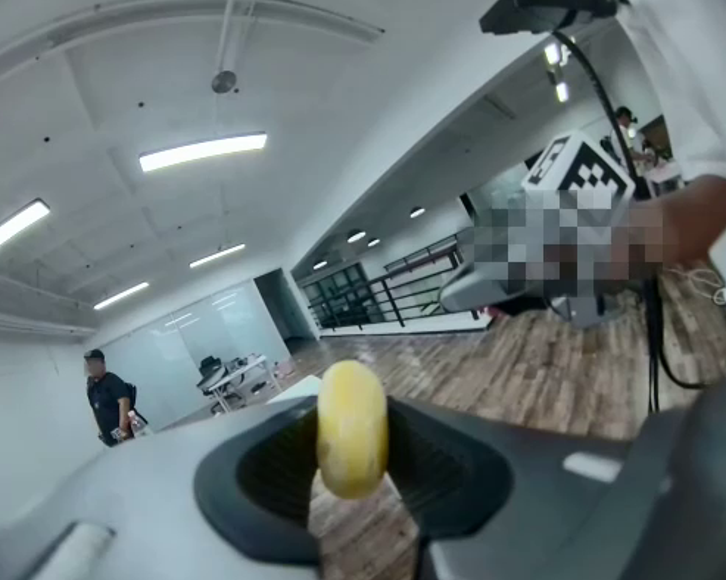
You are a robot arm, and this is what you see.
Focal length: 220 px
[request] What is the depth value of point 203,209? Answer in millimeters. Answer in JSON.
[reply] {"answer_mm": 3595}
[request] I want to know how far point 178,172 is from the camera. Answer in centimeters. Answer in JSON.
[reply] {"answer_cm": 239.8}
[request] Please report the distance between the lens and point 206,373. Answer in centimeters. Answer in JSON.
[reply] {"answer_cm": 386.6}
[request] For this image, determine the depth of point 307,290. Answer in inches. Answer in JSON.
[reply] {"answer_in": 235.6}
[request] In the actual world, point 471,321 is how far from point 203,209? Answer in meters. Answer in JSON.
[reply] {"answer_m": 4.939}
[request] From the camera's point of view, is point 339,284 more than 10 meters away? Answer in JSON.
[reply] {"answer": false}
